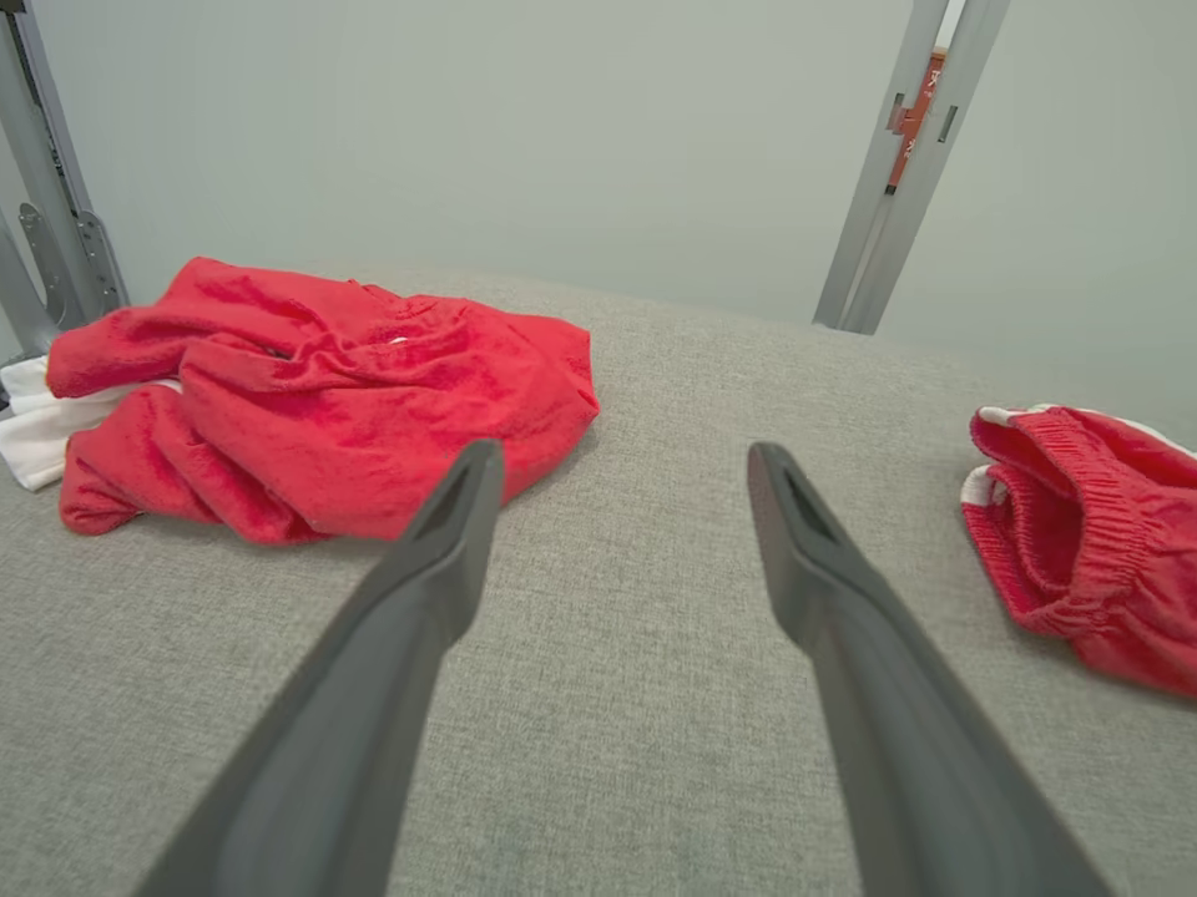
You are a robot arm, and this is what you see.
From the lens, the crumpled red garment is about 221 millimeters away.
The longest measurement of the crumpled red garment is around 267 millimeters.
From where the picture was taken, the folded red shorts is about 194 millimeters away.
From the lens, the cushion is about 191 millimeters away.
